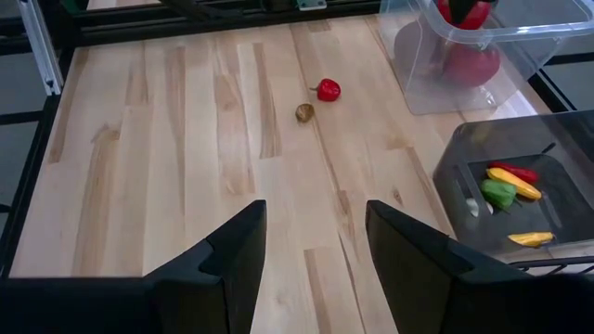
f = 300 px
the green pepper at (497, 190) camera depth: 35cm
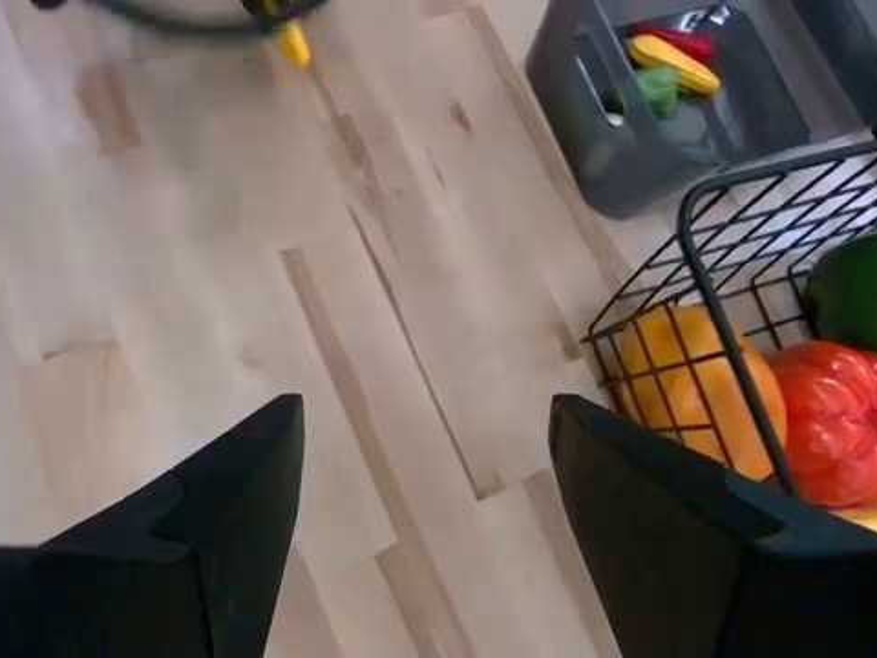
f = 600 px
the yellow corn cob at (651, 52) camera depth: 36cm
